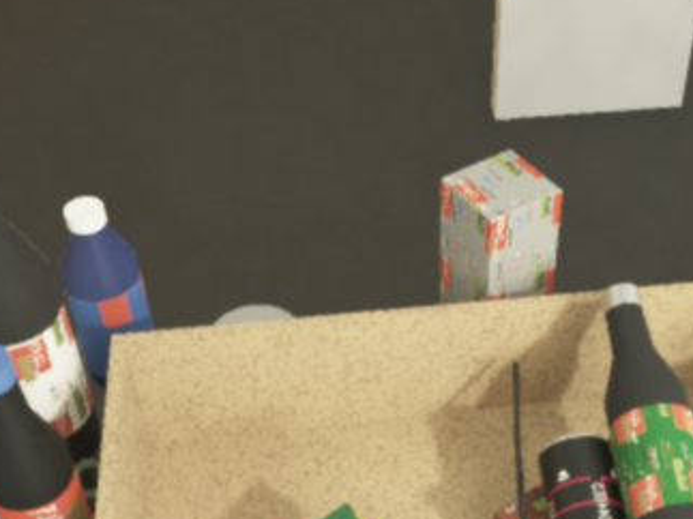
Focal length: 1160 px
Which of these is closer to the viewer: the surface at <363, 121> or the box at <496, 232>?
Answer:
The box at <496, 232>.
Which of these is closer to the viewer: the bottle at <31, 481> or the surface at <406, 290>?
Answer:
The bottle at <31, 481>.
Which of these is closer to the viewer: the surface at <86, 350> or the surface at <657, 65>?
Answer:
The surface at <86, 350>.
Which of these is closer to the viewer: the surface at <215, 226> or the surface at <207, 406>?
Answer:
The surface at <207, 406>.
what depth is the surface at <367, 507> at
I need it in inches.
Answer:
Approximately 36.1 in.
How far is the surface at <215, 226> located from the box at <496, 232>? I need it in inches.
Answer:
Approximately 69.3 in.
